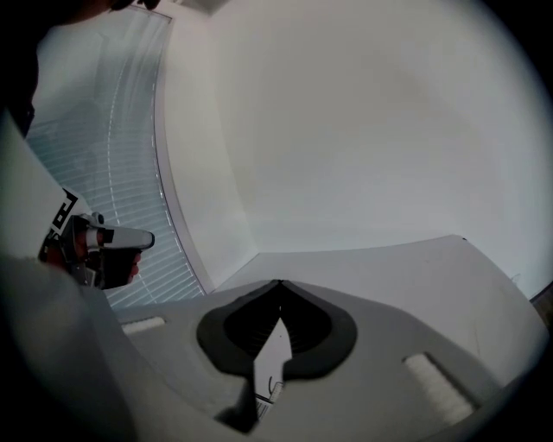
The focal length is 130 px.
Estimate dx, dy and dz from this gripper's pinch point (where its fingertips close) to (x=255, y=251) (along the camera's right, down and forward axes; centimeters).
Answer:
(-10.4, 10.4, 50.2)

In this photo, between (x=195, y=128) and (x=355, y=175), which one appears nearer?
(x=355, y=175)

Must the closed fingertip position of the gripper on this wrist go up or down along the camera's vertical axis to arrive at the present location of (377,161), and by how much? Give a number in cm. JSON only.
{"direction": "up", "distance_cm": 19.7}

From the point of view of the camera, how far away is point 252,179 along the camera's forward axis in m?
0.487

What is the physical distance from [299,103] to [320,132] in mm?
113

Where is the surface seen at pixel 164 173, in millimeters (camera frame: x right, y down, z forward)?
(-372, -147, 334)

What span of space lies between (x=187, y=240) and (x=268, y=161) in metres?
0.386

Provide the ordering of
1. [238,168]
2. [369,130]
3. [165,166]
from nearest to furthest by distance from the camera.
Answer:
[369,130] < [165,166] < [238,168]

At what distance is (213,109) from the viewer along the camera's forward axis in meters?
0.452

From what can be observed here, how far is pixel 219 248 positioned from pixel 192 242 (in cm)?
10.6

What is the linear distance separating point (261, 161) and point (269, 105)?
191mm

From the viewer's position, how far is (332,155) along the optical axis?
31.8 centimetres

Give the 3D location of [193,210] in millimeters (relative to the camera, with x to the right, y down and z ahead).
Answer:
(-301, -31, 412)

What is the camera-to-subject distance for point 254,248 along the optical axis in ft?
1.992

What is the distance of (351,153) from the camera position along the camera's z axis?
291 millimetres

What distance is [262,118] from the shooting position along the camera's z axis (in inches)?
14.64

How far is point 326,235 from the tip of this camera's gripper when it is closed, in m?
0.342

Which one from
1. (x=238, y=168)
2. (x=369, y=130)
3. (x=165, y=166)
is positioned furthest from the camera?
(x=238, y=168)

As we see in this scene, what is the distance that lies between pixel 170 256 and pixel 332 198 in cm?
53.8

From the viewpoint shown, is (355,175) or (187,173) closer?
(355,175)

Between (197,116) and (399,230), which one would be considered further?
(197,116)

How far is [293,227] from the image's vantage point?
1.527 feet

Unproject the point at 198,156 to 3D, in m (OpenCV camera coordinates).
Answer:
(-0.309, -0.240, 0.429)

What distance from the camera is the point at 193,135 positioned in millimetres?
410

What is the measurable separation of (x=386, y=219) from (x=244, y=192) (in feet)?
1.661

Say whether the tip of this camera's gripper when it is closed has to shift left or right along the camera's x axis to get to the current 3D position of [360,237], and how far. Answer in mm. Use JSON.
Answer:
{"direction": "right", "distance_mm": 252}

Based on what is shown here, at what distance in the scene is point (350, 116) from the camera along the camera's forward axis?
0.256 metres
